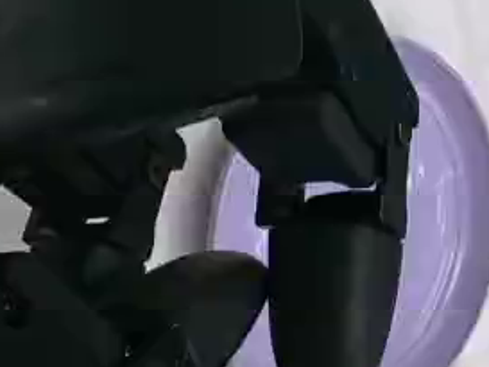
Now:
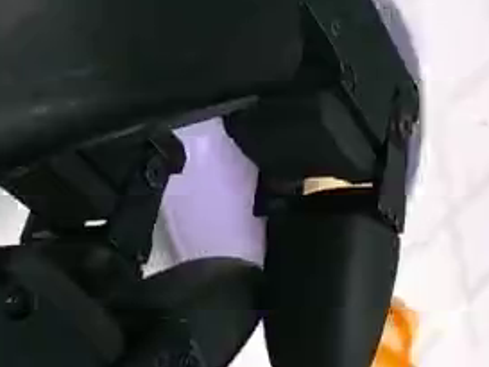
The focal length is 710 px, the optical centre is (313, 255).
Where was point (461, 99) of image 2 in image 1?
out of view
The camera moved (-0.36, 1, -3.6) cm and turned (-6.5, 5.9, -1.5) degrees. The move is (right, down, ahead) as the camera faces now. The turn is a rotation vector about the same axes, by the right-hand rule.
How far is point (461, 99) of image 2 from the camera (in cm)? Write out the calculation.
Match in image 1: out of view, so can't triangulate
Estimated depth: about 52.4 cm
